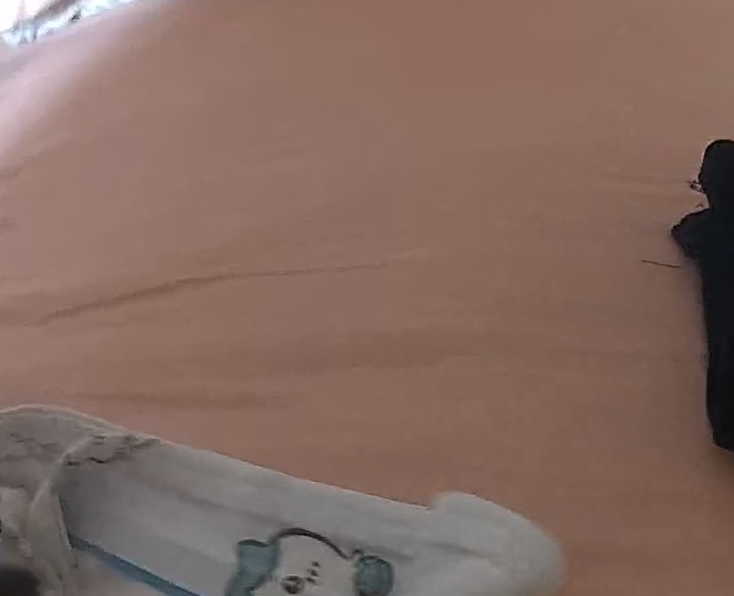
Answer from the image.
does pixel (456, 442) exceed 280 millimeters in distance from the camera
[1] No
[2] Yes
1
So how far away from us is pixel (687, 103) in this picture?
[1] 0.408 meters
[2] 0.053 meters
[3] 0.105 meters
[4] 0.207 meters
4
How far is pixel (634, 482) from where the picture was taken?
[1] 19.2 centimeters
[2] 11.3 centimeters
2
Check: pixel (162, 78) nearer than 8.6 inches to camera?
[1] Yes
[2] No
2
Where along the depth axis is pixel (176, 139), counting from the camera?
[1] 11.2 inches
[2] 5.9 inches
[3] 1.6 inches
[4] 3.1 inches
1
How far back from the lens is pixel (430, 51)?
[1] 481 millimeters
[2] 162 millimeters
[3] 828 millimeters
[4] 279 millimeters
4
